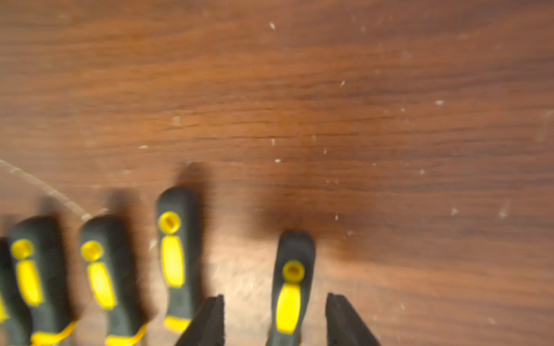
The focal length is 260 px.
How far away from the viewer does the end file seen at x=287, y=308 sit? about 10.6 cm
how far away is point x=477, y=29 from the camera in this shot about 9.6 cm
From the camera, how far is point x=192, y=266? about 11.3 cm
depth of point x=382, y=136 about 10.6 cm
